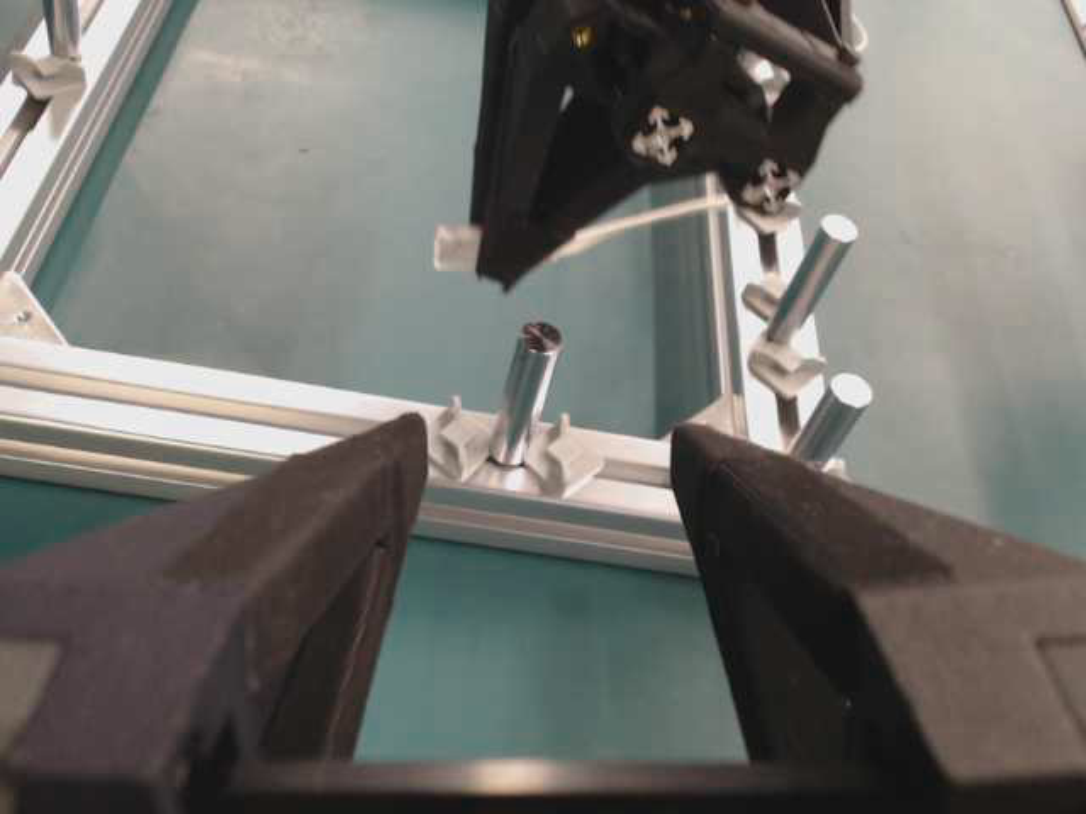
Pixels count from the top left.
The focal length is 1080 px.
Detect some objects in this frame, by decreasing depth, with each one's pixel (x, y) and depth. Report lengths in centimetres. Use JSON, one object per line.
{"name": "gray plastic clip", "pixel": [50, 77], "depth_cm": 38.6}
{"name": "silver metal rod", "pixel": [835, 234], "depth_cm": 34.2}
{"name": "gray plastic clip", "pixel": [562, 463], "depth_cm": 32.1}
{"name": "gray plastic clip", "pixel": [459, 443], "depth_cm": 31.7}
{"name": "silver metal rod", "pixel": [847, 395], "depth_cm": 30.9}
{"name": "aluminum profile frame", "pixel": [116, 423], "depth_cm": 30.4}
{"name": "silver metal rod", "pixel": [538, 346], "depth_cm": 28.5}

